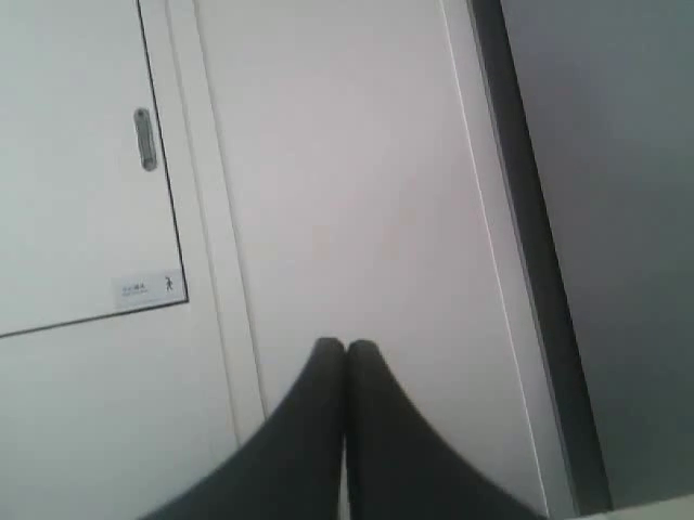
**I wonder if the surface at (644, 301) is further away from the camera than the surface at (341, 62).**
No

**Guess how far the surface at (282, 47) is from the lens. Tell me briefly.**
Estimated at 123.4 centimeters.

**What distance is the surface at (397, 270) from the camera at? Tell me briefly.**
About 118.1 centimeters.

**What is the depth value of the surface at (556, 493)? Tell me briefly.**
About 111.9 centimeters from the camera.

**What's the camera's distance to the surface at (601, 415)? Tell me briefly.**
Maybe 109.1 centimeters.

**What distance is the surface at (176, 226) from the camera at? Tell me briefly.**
Around 119.8 centimeters.

